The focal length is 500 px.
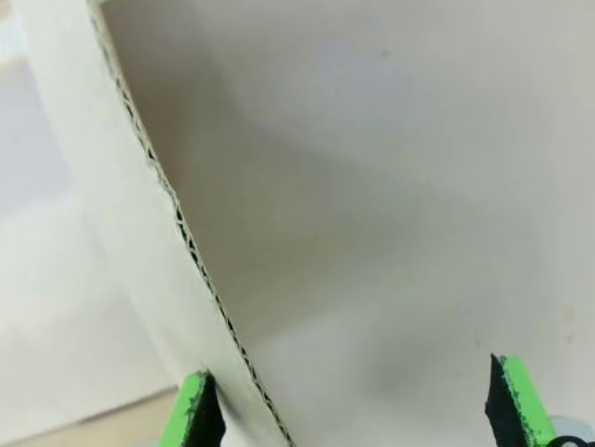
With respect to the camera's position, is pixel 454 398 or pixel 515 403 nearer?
pixel 515 403

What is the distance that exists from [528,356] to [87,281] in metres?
0.322

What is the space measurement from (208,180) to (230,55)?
77 millimetres

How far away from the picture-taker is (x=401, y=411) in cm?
34.7

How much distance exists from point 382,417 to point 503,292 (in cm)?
12.7

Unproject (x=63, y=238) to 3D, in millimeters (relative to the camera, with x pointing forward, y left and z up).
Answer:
(298, 150, -8)

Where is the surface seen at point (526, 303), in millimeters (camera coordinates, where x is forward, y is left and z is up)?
(335, -166, -56)

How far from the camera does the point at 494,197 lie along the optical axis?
31.6 cm

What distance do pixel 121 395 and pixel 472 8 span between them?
1.146ft

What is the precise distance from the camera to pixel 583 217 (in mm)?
324

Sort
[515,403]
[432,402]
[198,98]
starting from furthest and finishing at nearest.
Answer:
[432,402]
[198,98]
[515,403]

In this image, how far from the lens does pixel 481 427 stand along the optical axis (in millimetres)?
355

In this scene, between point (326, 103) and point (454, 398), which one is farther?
point (454, 398)

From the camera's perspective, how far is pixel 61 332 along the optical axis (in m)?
0.311

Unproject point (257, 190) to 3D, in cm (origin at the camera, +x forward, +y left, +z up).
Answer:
(30.7, 2.5, 2.0)

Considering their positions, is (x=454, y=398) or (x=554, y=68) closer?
(x=554, y=68)

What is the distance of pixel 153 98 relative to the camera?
292 millimetres

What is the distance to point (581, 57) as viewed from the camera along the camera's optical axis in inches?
11.77

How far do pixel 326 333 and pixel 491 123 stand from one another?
0.582 feet

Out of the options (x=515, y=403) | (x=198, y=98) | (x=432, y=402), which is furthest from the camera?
(x=432, y=402)

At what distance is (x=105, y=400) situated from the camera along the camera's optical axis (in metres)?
0.323

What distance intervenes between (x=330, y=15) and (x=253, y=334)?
209 mm

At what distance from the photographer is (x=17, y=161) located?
0.941 feet
